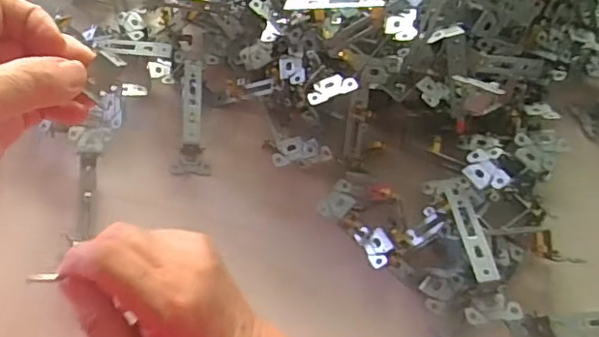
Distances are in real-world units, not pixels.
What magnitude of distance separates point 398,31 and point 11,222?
1.036ft

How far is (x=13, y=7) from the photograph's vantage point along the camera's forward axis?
25.7 centimetres

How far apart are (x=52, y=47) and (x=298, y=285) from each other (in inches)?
9.82

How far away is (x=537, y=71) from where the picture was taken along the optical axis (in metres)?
0.463

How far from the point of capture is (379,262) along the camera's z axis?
0.409 metres

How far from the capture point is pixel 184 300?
296mm

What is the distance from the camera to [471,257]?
391mm

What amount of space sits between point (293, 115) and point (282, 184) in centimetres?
5.6

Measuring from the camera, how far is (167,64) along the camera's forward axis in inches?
17.21

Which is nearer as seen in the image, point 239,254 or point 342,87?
point 342,87

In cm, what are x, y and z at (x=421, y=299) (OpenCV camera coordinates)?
(7.8, 8.7, 40.3)

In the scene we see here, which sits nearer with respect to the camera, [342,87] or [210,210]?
[342,87]

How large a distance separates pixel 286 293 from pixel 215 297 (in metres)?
0.111

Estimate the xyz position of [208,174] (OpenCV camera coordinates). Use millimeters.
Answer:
(-72, 5, 432)

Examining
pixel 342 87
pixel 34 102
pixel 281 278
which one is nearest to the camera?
pixel 34 102

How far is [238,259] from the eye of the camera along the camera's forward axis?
0.424m

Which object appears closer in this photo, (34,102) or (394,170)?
(34,102)

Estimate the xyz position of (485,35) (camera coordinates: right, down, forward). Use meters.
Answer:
(0.140, -0.104, 0.454)

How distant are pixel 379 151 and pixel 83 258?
0.247 m

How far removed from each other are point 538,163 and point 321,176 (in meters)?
0.153

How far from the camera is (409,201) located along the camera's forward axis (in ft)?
1.452

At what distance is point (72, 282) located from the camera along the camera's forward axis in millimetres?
303

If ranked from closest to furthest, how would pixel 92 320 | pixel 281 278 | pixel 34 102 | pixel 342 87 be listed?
pixel 34 102
pixel 92 320
pixel 342 87
pixel 281 278
